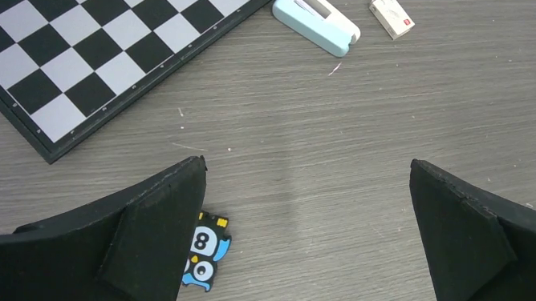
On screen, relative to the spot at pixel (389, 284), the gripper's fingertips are higher.
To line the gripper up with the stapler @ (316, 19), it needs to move 0.3 inches right.
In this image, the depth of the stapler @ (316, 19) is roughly 16.0 inches.
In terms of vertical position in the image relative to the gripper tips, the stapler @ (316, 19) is further up.
